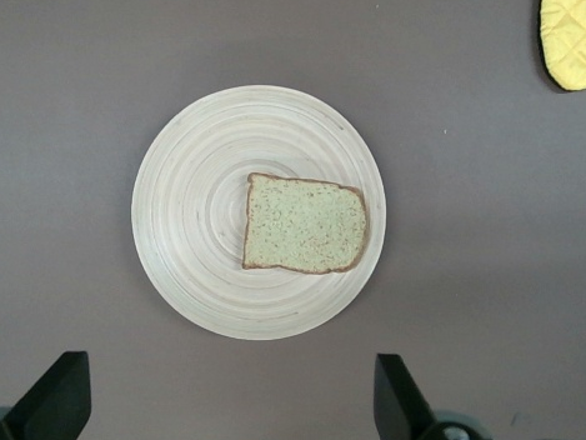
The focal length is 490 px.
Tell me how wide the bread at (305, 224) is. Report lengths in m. 0.144 meters
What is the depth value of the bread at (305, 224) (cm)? 57.7 centimeters
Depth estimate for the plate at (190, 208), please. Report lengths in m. 0.599 meters
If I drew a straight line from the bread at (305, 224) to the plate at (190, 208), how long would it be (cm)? 14.3 centimeters
